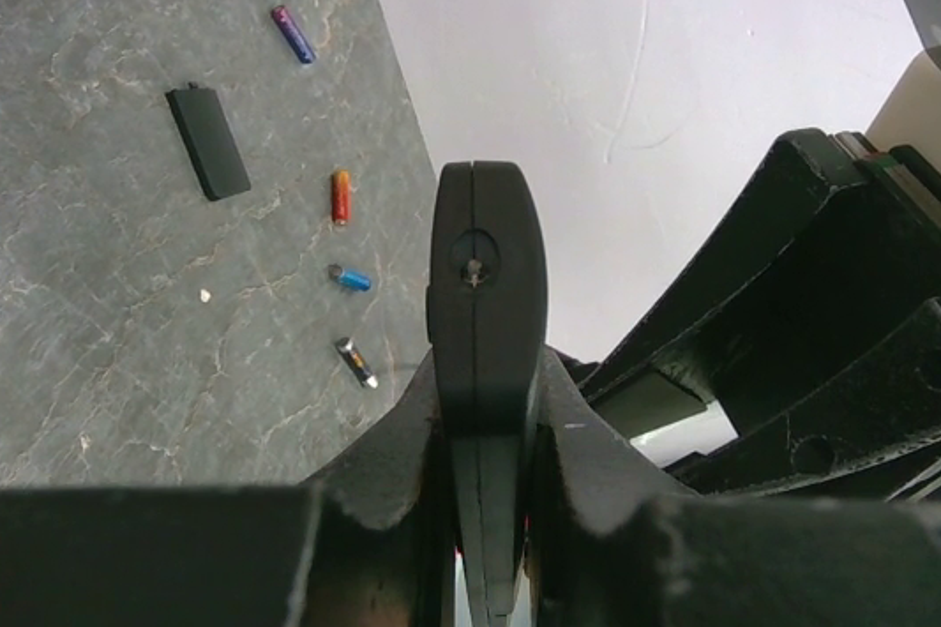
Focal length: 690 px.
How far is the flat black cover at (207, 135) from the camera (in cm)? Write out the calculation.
True size ≈ 6.0 cm
Endpoints: (187, 83), (231, 197)
Size in pixels = √((231 − 187)² + (197 − 83)²) = 122 px
Depth = focal length × true size / size in pixels = 690 × 6.0 / 122 = 33.9 cm
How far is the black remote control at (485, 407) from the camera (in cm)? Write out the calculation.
True size ≈ 1.1 cm
Endpoints: (440, 407), (534, 407)
Size in pixels = 534 − 440 = 94 px
Depth = focal length × true size / size in pixels = 690 × 1.1 / 94 = 8.1 cm
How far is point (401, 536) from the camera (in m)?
0.061
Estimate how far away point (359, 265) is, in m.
0.506
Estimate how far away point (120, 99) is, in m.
0.302
